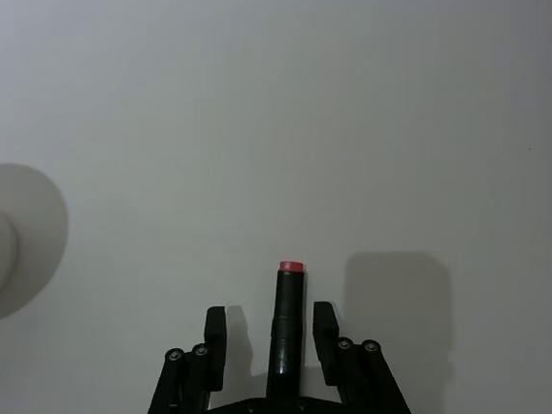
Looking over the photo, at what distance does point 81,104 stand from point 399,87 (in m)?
0.21

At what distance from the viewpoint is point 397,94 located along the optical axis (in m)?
0.25

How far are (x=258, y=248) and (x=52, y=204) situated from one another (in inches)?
5.18

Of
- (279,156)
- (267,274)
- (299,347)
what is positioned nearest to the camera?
(299,347)

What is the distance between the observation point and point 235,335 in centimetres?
20.8

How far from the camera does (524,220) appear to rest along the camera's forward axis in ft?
0.75

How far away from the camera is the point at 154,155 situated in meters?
0.24

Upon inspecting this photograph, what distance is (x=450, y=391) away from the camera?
0.20m

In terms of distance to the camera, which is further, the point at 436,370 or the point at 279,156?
the point at 279,156

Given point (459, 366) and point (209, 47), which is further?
point (209, 47)

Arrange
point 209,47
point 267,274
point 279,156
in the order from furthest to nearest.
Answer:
point 209,47 → point 279,156 → point 267,274

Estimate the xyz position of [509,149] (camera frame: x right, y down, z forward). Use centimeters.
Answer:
(14.4, -3.5, 24.1)

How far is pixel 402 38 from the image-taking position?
265 mm

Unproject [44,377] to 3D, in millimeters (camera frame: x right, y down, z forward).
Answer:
(-126, 93, 201)

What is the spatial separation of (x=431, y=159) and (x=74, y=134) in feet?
0.75

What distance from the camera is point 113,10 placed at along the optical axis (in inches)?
10.88

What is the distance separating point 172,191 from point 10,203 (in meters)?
0.10

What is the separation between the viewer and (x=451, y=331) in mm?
212

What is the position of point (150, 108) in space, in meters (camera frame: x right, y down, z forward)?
(-0.083, -0.066, 0.251)

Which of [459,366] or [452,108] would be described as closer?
[459,366]

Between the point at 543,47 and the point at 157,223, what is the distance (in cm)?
27.8

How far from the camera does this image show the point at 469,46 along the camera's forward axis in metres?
0.26

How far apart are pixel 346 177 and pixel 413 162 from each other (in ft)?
0.14
